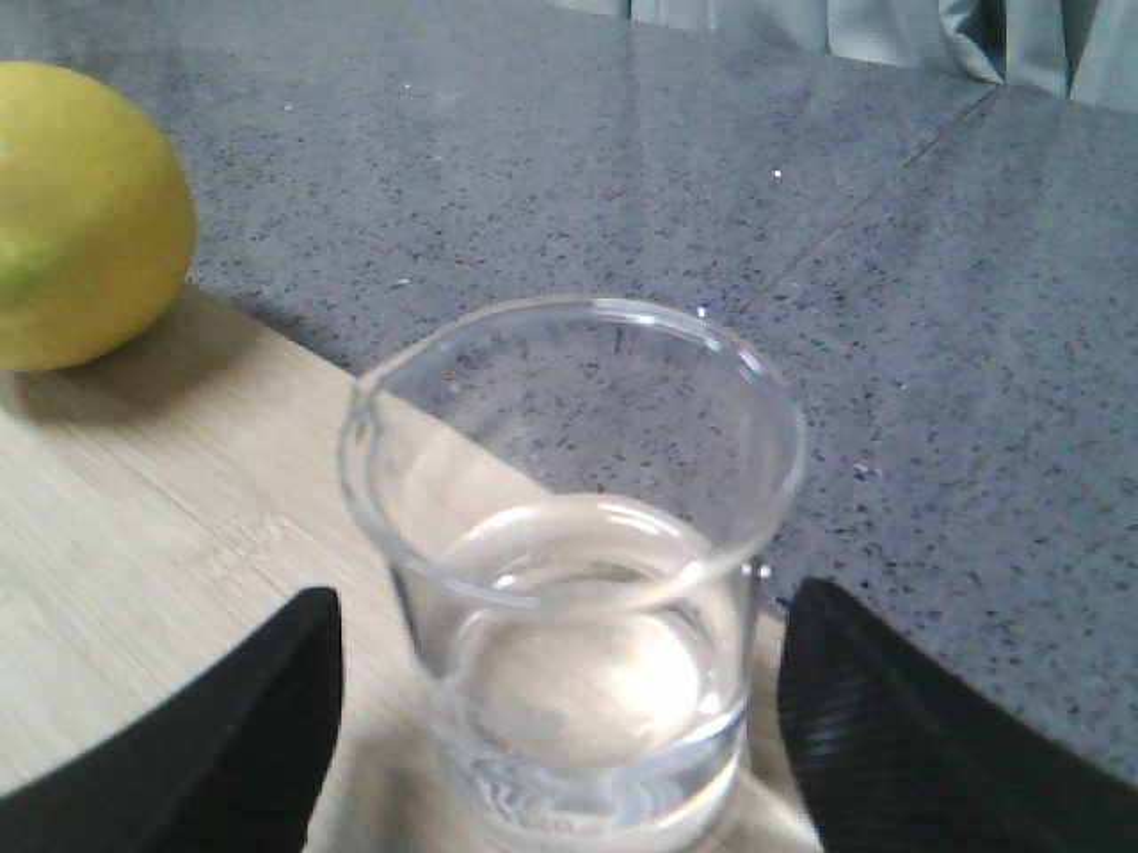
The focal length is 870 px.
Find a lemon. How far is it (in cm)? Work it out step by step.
Pixel: (96, 203)
Opposite edges: (97, 82), (97, 356)
Apparent size = 356 - 82 = 274 px
Real size ≈ 5.8 cm
Distance from the camera = focal length · real size / apparent size = 870 · 5.8 / 274 = 18.4 cm
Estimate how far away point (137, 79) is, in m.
0.431
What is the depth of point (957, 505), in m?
0.189
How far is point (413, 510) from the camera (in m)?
0.154
